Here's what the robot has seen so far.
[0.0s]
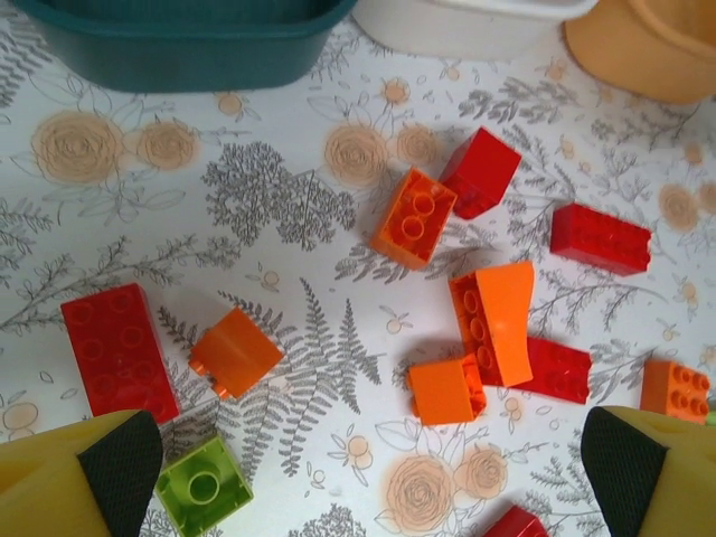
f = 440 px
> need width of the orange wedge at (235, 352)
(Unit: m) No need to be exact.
Roughly 0.03 meters.
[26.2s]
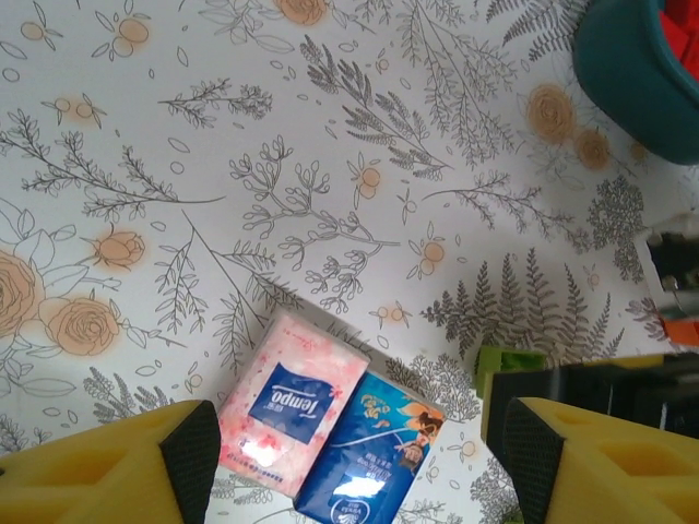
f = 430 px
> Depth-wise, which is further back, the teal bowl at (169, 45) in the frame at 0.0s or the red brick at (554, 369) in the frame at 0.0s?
The red brick.
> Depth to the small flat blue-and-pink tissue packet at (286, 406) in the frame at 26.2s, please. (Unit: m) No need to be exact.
Roughly 0.20 meters.
